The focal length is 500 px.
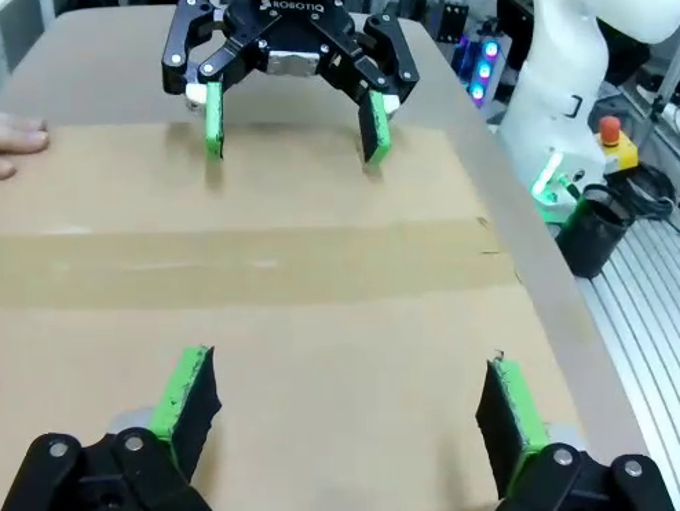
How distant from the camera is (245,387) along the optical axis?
0.194m

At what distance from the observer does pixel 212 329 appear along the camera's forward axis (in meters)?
0.210

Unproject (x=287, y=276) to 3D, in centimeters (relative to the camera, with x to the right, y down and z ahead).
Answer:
(-2.5, 1.0, 23.6)

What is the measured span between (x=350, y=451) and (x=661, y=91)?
953 millimetres

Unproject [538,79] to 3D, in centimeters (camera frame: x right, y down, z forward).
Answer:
(26.8, -23.3, 60.4)

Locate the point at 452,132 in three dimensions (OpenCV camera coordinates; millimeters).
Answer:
(126, -136, 538)

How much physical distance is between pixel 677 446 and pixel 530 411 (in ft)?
1.729

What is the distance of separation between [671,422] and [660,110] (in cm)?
61.7

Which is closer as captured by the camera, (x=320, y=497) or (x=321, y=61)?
(x=320, y=497)

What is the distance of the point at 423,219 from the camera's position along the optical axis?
27.6cm

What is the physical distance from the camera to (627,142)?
745 millimetres

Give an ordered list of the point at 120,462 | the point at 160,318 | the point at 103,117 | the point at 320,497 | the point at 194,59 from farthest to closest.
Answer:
1. the point at 194,59
2. the point at 103,117
3. the point at 160,318
4. the point at 320,497
5. the point at 120,462

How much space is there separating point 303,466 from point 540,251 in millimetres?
334

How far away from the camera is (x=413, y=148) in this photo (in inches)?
12.58

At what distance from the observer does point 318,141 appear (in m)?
0.311

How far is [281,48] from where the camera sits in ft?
0.892

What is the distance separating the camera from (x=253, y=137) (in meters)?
0.305

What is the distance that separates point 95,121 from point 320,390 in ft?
1.366

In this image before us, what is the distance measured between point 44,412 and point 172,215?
0.399 ft

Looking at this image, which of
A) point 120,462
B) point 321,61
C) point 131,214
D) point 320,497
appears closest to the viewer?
point 120,462

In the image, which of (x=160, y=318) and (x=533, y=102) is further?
(x=533, y=102)

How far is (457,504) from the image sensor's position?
0.173m
